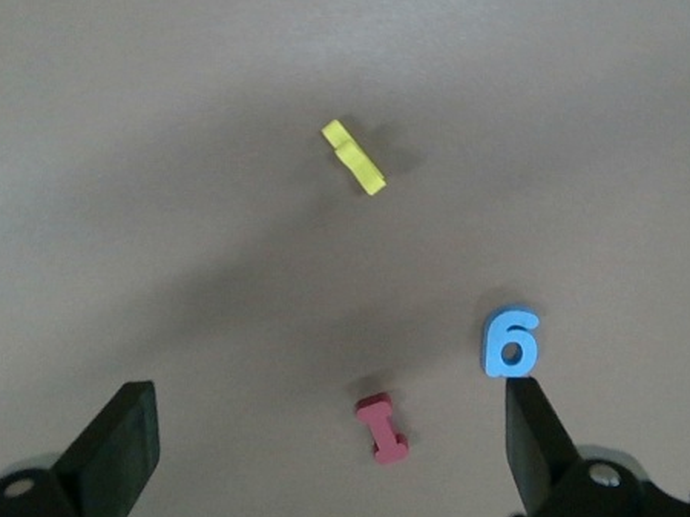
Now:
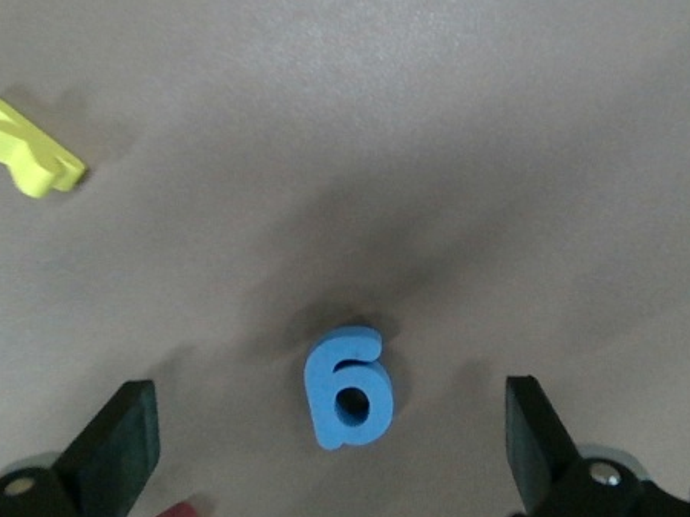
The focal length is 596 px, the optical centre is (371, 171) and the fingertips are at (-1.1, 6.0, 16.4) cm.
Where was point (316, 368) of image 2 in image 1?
[496, 328]
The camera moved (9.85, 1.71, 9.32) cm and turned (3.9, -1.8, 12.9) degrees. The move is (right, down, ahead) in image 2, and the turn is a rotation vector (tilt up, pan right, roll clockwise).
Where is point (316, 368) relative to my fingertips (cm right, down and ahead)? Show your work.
Same point in image 1: (496, 328)
Lens distortion: small
Without the rotation = (496, 328) rotated by (-3.9, 1.8, -12.9) degrees = (556, 338)
Disparity in x = 556 − 316 = 240 px
Pixels from centre = 556 − 371 = 185 px
Depth = (focal length × move right − pixels from centre × move ahead) ÷ disparity = (596 × 9.85 − 185 × 9.32) ÷ 240 = (5870.6 − 1724.2) ÷ 240 = 4146.4 ÷ 240 = 17.3 cm
Right of the camera = (x − centre x) × depth ÷ focal length = (316 − 371) × 17.3 ÷ 596 = -1.6 cm
Down from the camera = (y − centre y) × depth ÷ focal length = (368 − 171) × 17.3 ÷ 596 = 5.7 cm
Offset = (right, down, depth) − fingertips = (-1.6, 5.7, 17.3) − (-1.1, 6.0, 16.4) = (-0.5, -0.3, 0.9) cm
Would the fingertips close on that exact spot? maybe
